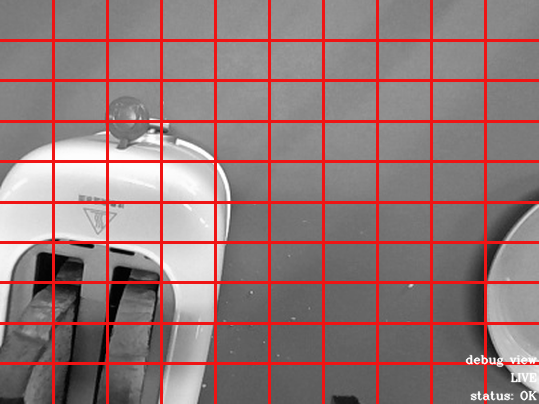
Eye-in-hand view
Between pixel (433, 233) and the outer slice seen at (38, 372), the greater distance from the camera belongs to pixel (433, 233).
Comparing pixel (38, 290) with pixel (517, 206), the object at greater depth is pixel (517, 206).
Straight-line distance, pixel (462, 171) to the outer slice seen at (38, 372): 35.7 cm.
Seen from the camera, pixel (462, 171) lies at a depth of 44.2 cm.
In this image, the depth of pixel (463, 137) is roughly 43.8 cm.
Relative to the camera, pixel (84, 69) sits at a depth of 40.2 cm.
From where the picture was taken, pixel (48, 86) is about 40.1 cm away.
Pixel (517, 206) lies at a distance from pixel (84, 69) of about 37.3 cm.
